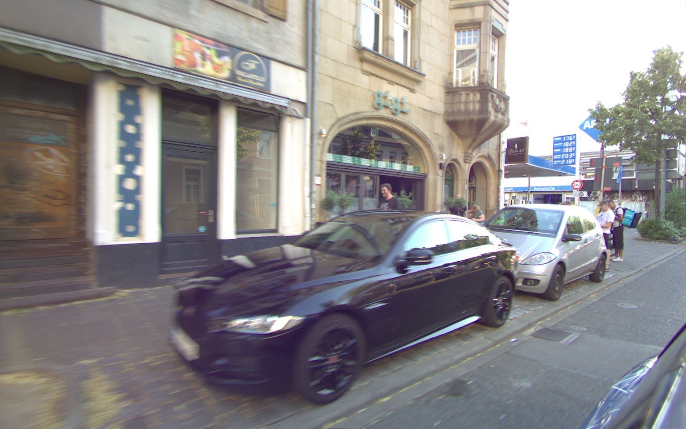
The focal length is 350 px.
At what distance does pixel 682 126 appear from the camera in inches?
670

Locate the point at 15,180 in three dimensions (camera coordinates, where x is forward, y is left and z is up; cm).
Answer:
(560, 510, 45)

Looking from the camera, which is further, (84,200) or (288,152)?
(288,152)

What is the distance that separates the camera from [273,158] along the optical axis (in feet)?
26.1

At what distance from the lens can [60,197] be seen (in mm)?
5983

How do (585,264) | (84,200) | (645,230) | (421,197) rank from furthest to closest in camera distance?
1. (645,230)
2. (421,197)
3. (585,264)
4. (84,200)

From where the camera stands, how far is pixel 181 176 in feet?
37.8

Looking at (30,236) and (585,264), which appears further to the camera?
(585,264)

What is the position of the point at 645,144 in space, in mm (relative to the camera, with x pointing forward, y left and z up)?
(17226, -14929, 3072)

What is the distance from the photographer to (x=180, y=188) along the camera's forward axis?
11.5 meters

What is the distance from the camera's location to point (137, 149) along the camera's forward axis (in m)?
5.73

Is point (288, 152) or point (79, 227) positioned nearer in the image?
point (79, 227)

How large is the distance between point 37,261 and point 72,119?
2325mm

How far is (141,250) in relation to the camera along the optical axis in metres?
5.76

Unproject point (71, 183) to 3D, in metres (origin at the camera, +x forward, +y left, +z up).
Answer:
(6.07, 4.57, 0.44)

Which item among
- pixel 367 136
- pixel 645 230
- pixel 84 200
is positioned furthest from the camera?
pixel 645 230

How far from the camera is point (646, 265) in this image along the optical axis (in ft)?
31.7

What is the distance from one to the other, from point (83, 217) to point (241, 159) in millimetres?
4024

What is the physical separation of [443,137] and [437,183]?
4.91ft

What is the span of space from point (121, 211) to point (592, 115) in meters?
22.1

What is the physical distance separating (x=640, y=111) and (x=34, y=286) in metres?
22.2

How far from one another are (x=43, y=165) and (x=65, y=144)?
456 mm

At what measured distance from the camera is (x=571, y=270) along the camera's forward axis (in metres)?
6.24
